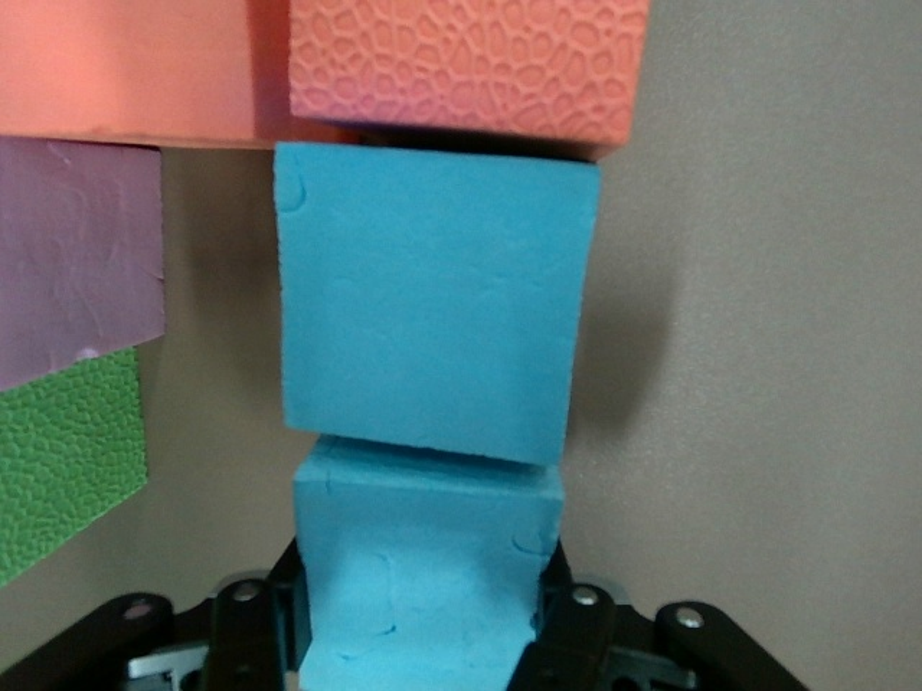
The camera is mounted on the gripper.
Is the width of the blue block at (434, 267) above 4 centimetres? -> yes
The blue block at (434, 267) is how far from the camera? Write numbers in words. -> ten centimetres
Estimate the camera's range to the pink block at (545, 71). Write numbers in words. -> nine centimetres
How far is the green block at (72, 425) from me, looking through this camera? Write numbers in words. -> seventeen centimetres
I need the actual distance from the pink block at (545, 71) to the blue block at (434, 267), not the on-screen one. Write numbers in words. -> four centimetres
